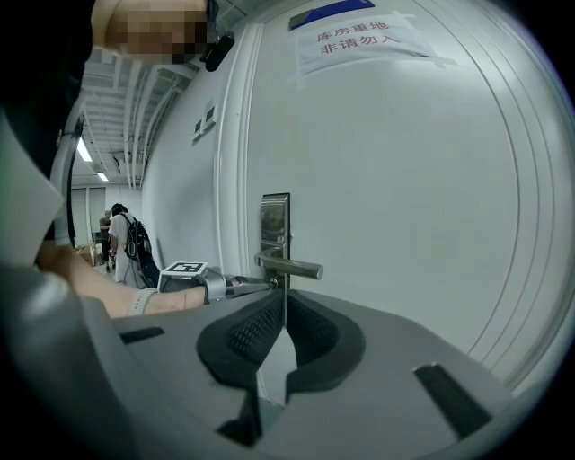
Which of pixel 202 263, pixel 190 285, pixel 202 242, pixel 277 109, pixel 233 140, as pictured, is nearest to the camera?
pixel 190 285

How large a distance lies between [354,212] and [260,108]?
0.344 meters

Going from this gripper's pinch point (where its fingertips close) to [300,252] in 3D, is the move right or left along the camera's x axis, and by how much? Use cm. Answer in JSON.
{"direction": "right", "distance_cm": 3.4}

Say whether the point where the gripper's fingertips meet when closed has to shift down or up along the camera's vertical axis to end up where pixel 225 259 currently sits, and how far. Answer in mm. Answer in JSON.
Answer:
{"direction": "down", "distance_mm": 41}

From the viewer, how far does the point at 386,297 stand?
18.2 centimetres

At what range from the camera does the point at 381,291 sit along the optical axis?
0.187 metres

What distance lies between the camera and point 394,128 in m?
0.147

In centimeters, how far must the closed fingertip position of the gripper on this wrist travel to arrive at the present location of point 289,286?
19.7

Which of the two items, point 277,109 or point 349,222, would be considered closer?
point 349,222

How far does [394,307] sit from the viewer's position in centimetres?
17.4

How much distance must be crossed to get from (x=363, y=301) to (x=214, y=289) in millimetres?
245

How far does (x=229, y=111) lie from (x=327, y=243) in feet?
1.475

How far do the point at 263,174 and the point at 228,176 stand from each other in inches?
4.51

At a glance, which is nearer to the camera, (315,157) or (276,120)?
(315,157)

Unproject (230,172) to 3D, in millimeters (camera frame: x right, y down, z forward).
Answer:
(-151, -146, 335)

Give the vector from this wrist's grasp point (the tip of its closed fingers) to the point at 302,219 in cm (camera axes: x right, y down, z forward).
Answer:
(3.6, -6.8, 14.8)

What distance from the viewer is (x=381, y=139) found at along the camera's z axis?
6.41 inches

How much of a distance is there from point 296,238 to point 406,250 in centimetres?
19.1

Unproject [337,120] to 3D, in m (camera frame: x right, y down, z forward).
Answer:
(0.088, -0.187, 0.194)

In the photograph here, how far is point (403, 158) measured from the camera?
150 mm

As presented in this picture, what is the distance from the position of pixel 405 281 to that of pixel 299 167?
0.269 m

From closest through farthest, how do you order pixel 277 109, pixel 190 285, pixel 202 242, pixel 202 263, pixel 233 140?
pixel 190 285 → pixel 202 263 → pixel 277 109 → pixel 233 140 → pixel 202 242

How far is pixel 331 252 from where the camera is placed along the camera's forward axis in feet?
0.754

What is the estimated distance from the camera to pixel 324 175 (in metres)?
0.222

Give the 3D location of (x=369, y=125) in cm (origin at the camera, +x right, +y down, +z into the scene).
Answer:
(13.3, -16.4, 16.8)

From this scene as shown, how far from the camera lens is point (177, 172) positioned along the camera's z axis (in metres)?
0.634

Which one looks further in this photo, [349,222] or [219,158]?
[219,158]
